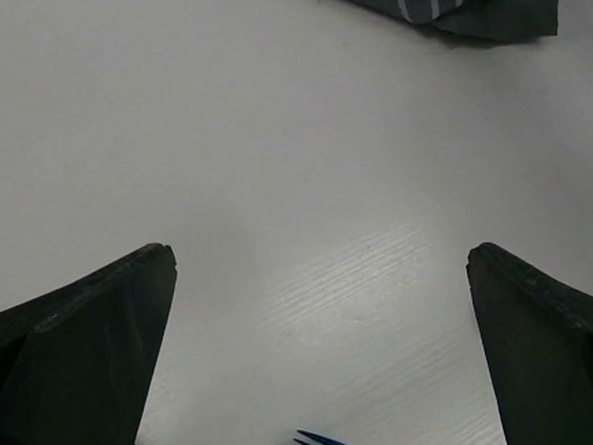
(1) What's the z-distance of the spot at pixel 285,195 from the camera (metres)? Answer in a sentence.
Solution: The spot at pixel 285,195 appears at a camera distance of 0.42m.
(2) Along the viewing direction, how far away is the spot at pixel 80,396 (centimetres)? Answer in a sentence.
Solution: Measured from the camera, the spot at pixel 80,396 is 10cm away.
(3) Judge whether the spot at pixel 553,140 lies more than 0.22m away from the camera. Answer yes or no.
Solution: Yes
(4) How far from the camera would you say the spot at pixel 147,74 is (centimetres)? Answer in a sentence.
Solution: Measured from the camera, the spot at pixel 147,74 is 44cm away.
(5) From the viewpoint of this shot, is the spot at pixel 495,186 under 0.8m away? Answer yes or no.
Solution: Yes
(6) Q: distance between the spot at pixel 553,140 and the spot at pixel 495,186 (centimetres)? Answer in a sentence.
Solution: The distance from the spot at pixel 553,140 to the spot at pixel 495,186 is 9cm.
